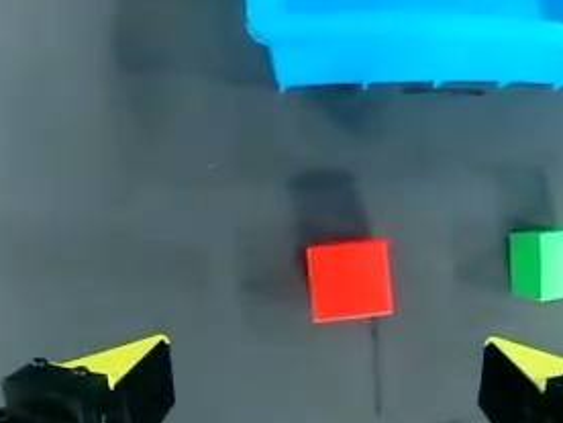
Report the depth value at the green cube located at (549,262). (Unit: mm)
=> The green cube located at (549,262) sits about 160 millimetres away.
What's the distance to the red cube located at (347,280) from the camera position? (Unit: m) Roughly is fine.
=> I'd say 0.16 metres.
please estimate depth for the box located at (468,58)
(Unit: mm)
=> About 158 millimetres from the camera.
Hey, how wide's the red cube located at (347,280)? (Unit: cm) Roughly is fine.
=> It measures about 3 centimetres.
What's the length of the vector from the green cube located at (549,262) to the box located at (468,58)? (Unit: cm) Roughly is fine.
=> Approximately 9 centimetres.
